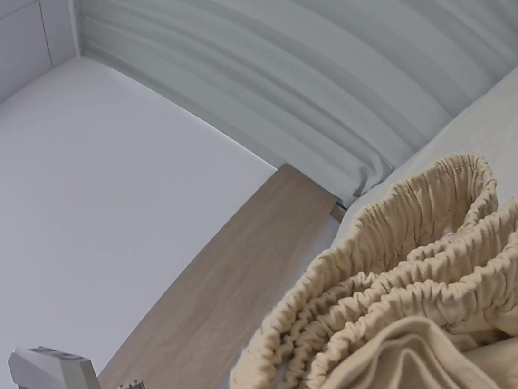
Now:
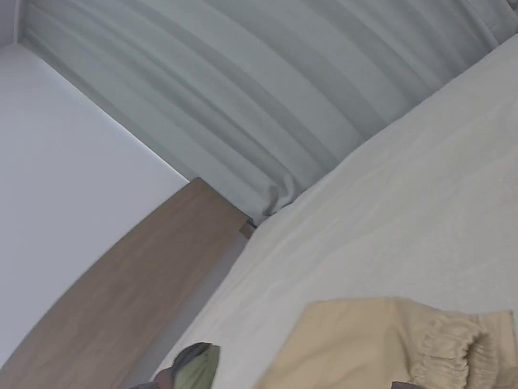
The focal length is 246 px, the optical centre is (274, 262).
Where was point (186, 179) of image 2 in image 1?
[274, 167]
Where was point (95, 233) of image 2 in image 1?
[198, 223]
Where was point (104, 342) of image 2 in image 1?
[218, 321]
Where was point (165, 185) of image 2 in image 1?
[255, 174]
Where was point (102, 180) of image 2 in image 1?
[197, 174]
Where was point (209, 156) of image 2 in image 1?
[296, 143]
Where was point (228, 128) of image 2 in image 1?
[315, 114]
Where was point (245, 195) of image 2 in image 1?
[335, 178]
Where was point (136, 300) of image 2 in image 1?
[244, 282]
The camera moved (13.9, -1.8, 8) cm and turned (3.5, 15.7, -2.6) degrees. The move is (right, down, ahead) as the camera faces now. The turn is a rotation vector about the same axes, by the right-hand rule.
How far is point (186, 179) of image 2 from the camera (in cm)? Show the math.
In image 1: (274, 167)
Lens distortion: too large to triangulate
Depth by eye ≈ 135.3 cm
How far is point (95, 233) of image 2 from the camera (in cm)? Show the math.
In image 1: (198, 223)
Lens distortion: too large to triangulate
Depth by eye ≈ 97.6 cm
